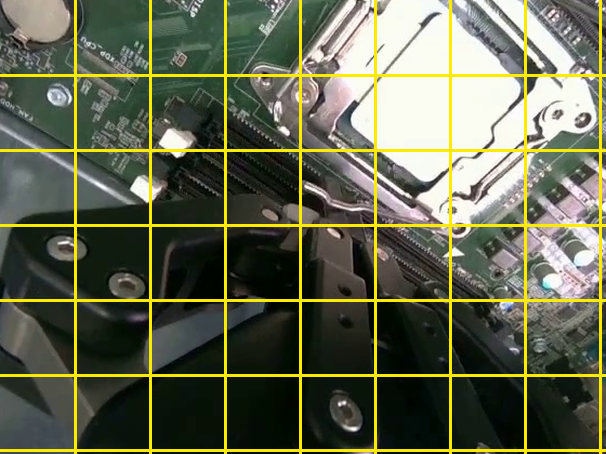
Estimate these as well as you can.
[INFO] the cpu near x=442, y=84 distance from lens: 136 mm.
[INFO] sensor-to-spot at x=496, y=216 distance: 172 mm.
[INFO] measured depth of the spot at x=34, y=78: 142 mm.
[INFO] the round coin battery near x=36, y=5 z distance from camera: 125 mm.
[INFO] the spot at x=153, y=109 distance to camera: 148 mm.
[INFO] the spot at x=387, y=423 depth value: 72 mm.
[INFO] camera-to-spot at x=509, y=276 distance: 188 mm.
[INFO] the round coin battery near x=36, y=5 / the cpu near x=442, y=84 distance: 126 mm.
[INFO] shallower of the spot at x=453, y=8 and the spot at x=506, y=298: The spot at x=453, y=8.
